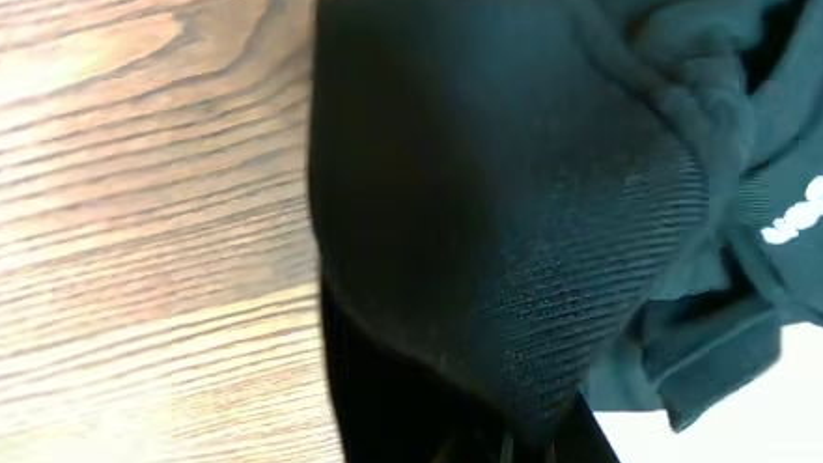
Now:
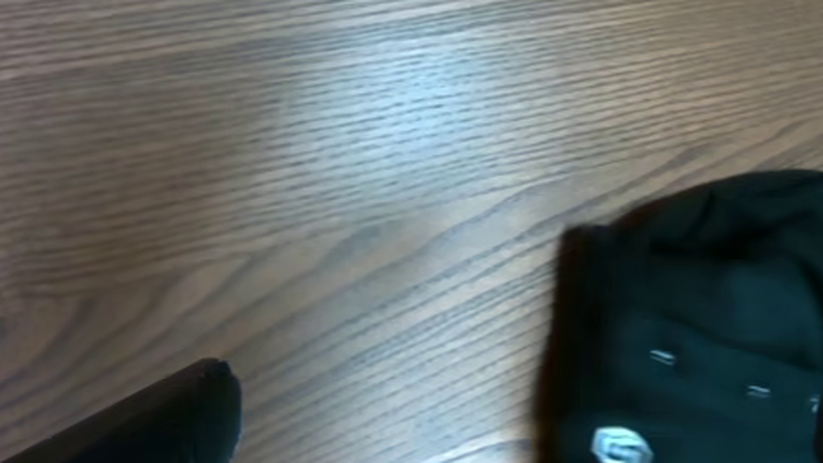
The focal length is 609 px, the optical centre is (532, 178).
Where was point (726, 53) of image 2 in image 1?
out of view
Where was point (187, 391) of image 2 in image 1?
on the gripper
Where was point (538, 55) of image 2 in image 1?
out of view
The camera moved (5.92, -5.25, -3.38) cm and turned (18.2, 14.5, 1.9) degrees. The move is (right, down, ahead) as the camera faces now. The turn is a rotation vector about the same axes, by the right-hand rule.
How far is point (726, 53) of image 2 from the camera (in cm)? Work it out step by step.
Match in image 1: out of view, so can't triangulate
Estimated depth ≈ 34.5 cm
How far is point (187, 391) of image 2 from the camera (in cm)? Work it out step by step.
Match in image 1: it moves with the camera, so can't triangulate
Estimated depth ≈ 8.2 cm
